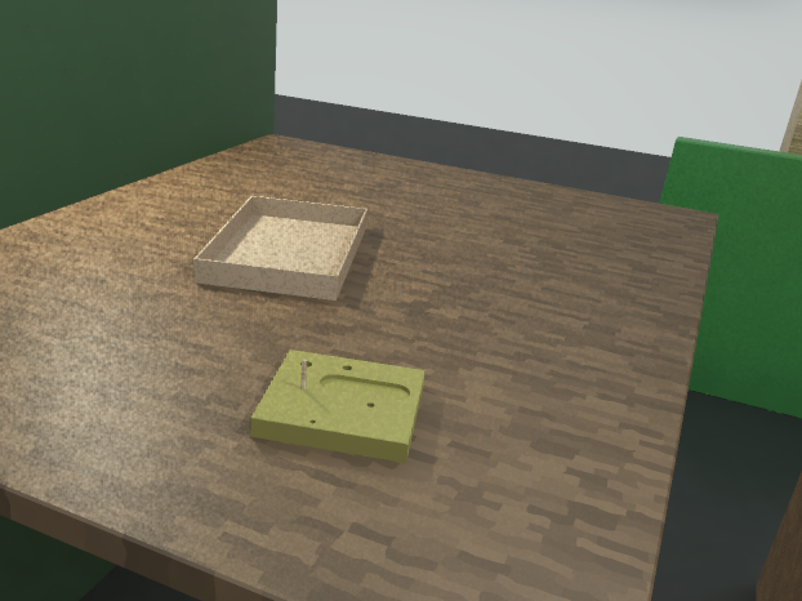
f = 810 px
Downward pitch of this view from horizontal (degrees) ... 24
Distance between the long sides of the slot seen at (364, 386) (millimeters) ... 28
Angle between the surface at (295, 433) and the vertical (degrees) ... 0
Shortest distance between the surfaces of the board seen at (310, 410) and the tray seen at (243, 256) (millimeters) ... 161
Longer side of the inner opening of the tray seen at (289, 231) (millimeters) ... 246
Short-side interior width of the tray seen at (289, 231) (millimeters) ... 158
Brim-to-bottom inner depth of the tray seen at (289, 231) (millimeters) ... 26
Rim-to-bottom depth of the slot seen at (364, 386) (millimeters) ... 4
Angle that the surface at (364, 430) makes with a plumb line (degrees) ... 88
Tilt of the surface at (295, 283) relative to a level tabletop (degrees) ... 90
